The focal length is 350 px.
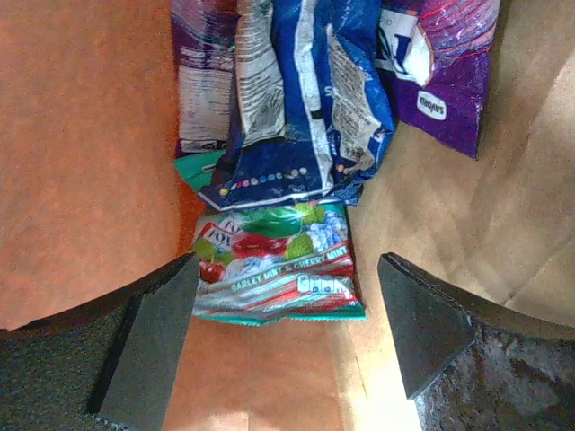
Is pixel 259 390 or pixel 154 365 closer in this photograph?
pixel 154 365

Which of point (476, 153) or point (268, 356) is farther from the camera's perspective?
point (268, 356)

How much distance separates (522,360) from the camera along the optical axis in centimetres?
5.8

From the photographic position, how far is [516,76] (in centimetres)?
12.7

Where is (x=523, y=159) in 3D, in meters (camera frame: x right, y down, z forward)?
(0.083, -0.022, 0.124)

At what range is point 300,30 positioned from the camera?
0.202 metres

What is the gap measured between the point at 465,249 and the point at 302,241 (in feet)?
0.441

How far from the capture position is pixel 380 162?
0.214 meters

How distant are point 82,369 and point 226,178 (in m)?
0.188

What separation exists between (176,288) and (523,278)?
0.405 feet

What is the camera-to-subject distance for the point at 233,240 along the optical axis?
0.895 feet

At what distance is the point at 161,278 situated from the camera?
113 mm

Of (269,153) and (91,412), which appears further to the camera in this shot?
(269,153)

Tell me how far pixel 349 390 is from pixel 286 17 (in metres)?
0.229

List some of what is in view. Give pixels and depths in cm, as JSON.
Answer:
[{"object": "purple packet", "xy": [450, 81], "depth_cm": 14.2}, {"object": "white-labelled packet", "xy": [211, 81], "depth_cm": 25.8}, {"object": "blue chip bag", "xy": [315, 98], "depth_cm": 23.9}, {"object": "teal packet", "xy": [275, 260], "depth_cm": 26.4}]

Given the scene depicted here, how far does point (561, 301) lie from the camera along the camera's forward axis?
11.3 centimetres

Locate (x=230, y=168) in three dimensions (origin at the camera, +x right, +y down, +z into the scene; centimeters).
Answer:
(-4.2, -3.6, 24.4)

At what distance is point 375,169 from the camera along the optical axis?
21.6 centimetres
